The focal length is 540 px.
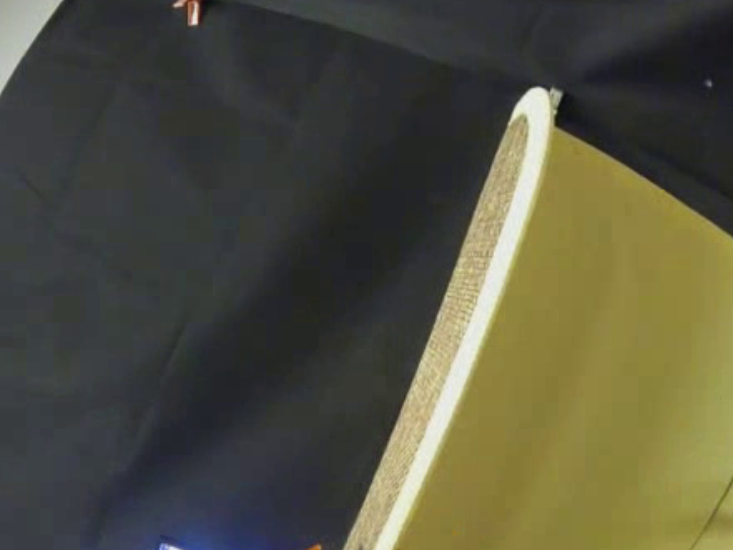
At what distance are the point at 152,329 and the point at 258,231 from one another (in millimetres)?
287

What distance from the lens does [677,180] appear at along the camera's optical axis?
90.5cm

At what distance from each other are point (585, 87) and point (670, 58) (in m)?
0.195

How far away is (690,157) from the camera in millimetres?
890

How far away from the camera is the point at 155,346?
944 millimetres

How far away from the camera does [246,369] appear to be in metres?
0.925

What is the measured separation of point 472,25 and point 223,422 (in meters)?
0.961

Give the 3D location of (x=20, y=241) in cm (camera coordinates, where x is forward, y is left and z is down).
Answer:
(101.2, 74.4, -10.3)

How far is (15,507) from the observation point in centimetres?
88.6

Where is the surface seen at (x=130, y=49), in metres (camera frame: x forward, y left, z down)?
(1.105, 0.548, -0.629)

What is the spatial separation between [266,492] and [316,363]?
11.17 inches

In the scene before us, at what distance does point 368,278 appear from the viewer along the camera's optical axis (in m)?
0.947

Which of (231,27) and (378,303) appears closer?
(378,303)

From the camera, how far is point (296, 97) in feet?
3.387

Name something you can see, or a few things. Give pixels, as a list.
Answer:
- raised storage box lid (595,376)

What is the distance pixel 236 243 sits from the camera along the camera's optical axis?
97.6 centimetres

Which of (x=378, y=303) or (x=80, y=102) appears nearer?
(x=378, y=303)
